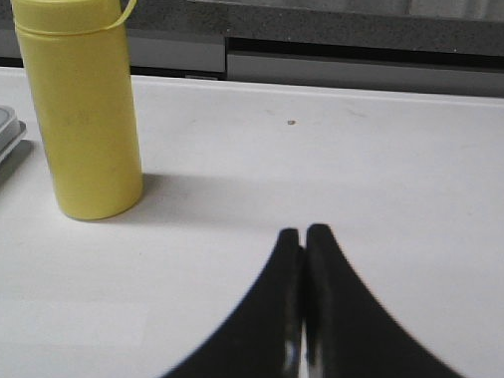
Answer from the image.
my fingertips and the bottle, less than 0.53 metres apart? yes
